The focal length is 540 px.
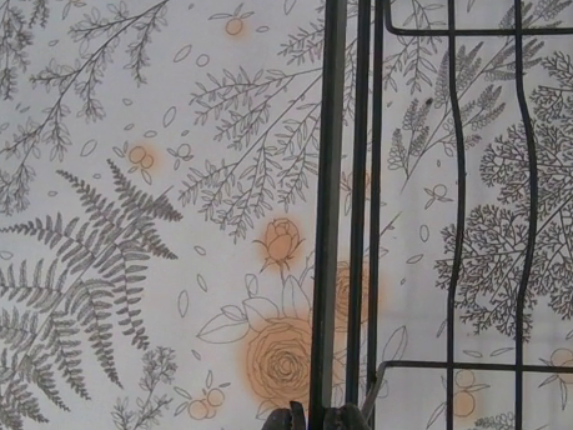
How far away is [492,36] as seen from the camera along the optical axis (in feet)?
0.798

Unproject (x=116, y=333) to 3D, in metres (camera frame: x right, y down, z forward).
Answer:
(-0.082, 0.057, 0.262)

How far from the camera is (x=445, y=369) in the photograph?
0.756 ft

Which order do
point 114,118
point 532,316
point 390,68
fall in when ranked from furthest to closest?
point 114,118 → point 390,68 → point 532,316

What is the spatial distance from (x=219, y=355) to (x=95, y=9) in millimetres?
186

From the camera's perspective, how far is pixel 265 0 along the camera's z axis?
266mm

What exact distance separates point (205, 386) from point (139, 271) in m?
0.064

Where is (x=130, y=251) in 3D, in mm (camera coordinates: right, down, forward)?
(-76, 18, 265)

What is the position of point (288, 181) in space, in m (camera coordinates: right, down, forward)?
(0.001, -0.015, 0.254)

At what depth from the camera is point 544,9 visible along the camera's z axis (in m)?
0.240

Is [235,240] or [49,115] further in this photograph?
[49,115]

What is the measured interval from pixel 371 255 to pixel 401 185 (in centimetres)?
3.4

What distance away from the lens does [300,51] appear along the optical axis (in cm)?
26.0

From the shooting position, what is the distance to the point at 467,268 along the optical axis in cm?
23.4

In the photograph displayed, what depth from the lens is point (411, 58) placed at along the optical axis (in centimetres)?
24.9

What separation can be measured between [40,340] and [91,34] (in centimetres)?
15.7

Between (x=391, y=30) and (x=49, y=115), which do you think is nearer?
(x=391, y=30)

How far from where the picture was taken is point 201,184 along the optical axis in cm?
26.2

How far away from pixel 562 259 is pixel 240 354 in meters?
0.149

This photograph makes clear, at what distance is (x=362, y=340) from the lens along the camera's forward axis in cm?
23.9

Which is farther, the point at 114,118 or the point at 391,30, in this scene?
the point at 114,118

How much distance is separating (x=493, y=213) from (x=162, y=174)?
0.155 metres

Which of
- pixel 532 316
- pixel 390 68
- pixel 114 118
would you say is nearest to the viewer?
pixel 532 316
